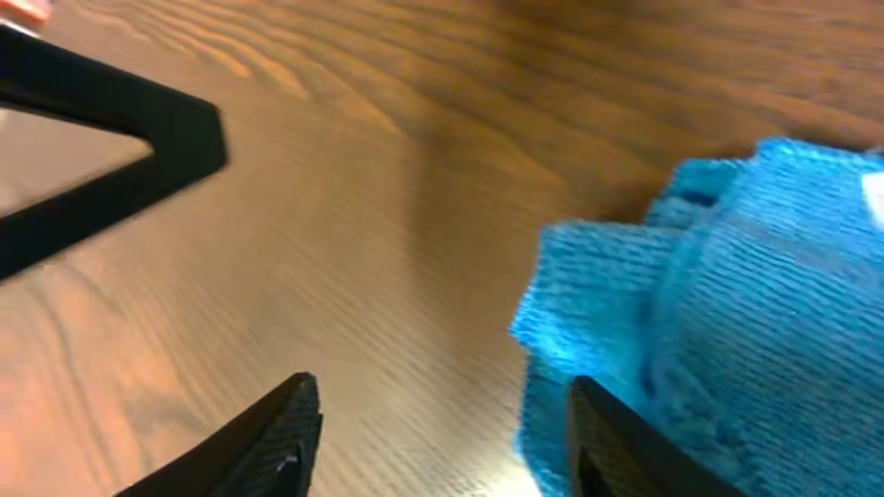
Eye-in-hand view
Side of the fuzzy blue cloth located at x=710, y=308 with respect to the end effector: left or right?
A) left
B) right
-> B
On which side, left or right, of the fingers is the white tag located at x=873, y=180?
A) left
B) right
-> B
Approach-axis distance from fingertips to the white tag located at x=873, y=180, please.
A) 1.2 inches
B) 0.7 inches
C) 0.4 inches
-> A
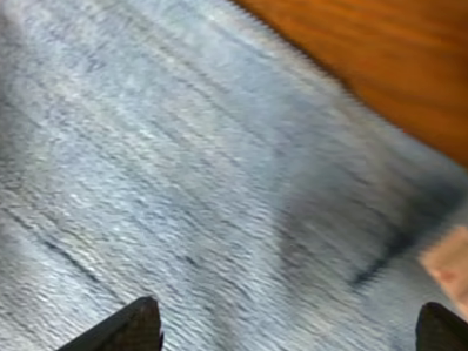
Side of the blue cloth located at x=151, y=160 with respect to the end effector: left or right?
A) right
B) left
-> B
Approach-axis distance from fingertips to the blue cloth located at x=151, y=160, please.
A) 3.4 inches
B) 18.7 inches
C) 6.0 inches
D) 10.6 inches
-> A
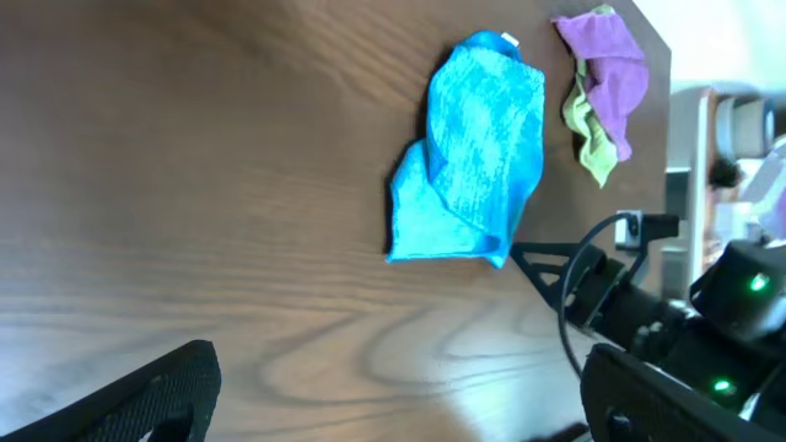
Side of the blue cloth located at x=468, y=173 with respect to the end effector: left or right?
A) right
B) left
-> A
Approach-axis distance from fingertips to the blue cloth located at x=468, y=173, please.
A) 18.6 inches
B) 11.9 inches
-> B
